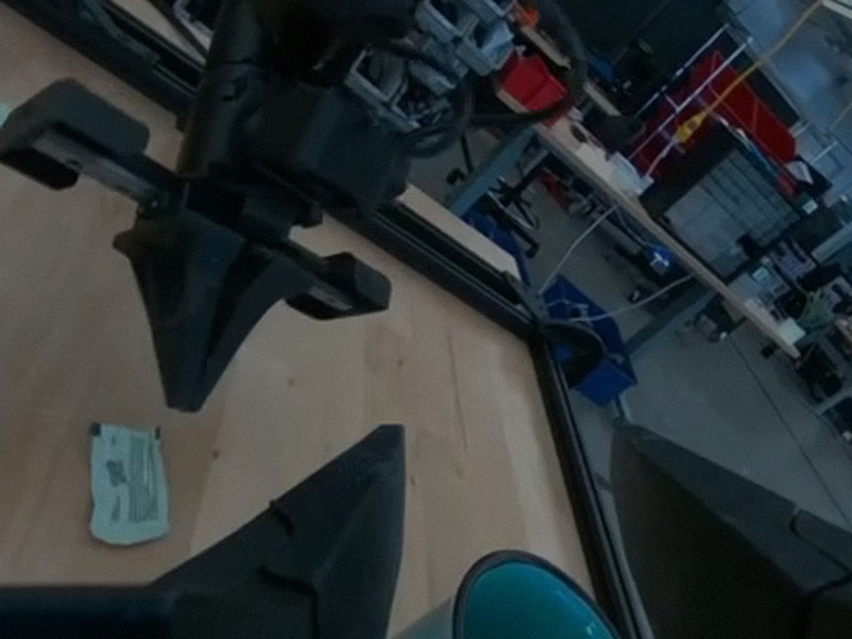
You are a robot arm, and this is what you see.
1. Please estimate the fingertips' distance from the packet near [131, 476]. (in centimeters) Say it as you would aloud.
twenty-five centimetres
